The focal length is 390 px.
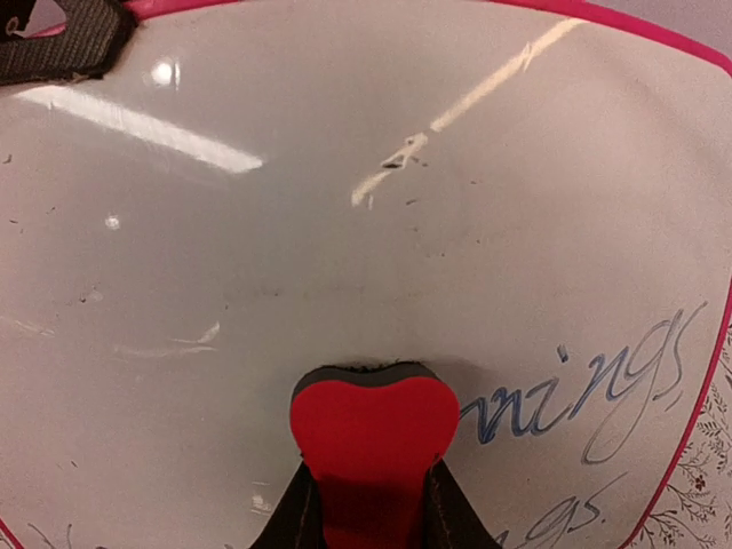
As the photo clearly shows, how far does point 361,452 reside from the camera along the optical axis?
80 mm

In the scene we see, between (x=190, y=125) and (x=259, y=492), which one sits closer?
(x=190, y=125)

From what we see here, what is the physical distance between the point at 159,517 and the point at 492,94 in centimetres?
17.0

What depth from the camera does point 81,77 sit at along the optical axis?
0.067m

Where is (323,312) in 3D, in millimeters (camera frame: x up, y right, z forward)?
(-9, -11, 93)

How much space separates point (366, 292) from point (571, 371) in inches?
2.85

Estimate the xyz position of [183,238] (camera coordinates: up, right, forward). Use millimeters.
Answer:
(8, -43, 84)

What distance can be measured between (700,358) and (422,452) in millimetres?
138

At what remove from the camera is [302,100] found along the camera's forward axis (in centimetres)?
7.8

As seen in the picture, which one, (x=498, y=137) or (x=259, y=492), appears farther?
(x=259, y=492)

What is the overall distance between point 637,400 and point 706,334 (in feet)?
0.145

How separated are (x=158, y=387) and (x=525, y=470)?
12.5cm

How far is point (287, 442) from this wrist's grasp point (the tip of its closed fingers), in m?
0.027

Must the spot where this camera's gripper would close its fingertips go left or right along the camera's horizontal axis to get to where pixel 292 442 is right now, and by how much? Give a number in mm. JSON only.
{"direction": "left", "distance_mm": 23}

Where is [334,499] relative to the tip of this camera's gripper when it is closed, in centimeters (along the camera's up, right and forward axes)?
(0.1, -0.9, -1.4)

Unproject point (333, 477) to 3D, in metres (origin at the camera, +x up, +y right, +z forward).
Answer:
(-0.046, -0.008, 0.079)

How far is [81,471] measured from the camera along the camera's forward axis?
99 millimetres

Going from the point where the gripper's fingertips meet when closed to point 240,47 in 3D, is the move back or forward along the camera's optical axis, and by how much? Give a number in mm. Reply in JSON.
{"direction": "back", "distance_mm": 21}

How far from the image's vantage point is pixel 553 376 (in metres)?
0.110

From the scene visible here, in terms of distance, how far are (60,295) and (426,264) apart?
9.8cm

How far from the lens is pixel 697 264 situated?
108 millimetres

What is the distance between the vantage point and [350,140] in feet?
0.270

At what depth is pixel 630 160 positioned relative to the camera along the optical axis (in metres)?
0.093

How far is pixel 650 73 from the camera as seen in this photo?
0.085 meters

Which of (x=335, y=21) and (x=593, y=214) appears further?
(x=593, y=214)
